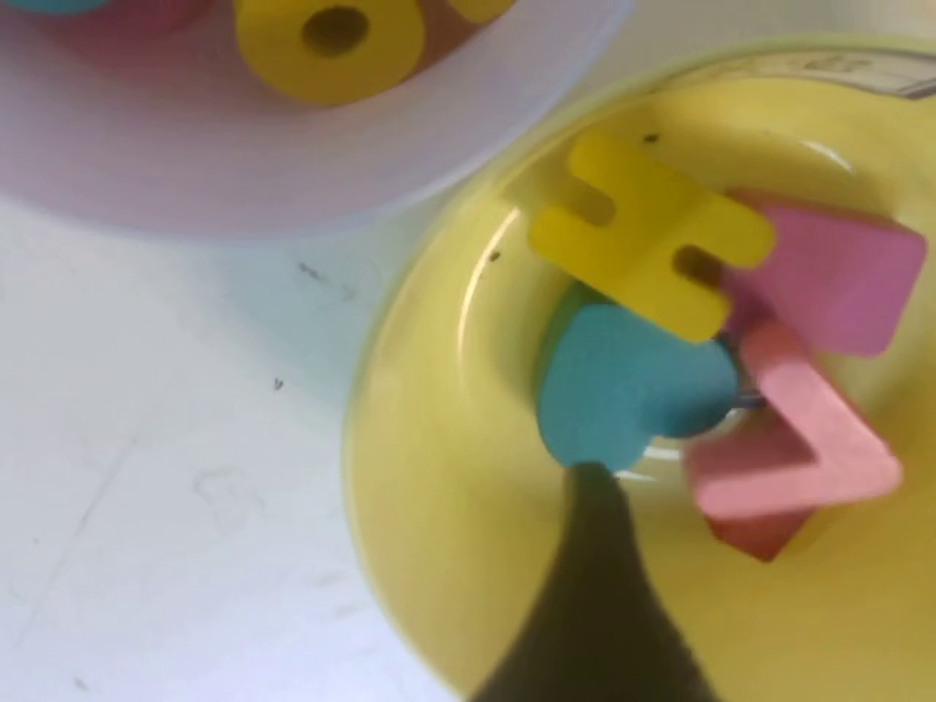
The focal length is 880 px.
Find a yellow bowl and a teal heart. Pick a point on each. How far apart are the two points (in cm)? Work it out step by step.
Yellow bowl: pixel (457, 497), depth ≈ 17.0 cm
Teal heart: pixel (625, 383), depth ≈ 16.2 cm
Difference across the image ≈ 3.8 cm
Depth difference = 17.0 − 16.2 = 0.8 cm
Distance = √(difference across the image² + depth difference²) = √(3.8² + 0.8²) = 3.9 cm
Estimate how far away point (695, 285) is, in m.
0.146
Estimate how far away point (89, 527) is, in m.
0.193
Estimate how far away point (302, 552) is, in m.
0.194
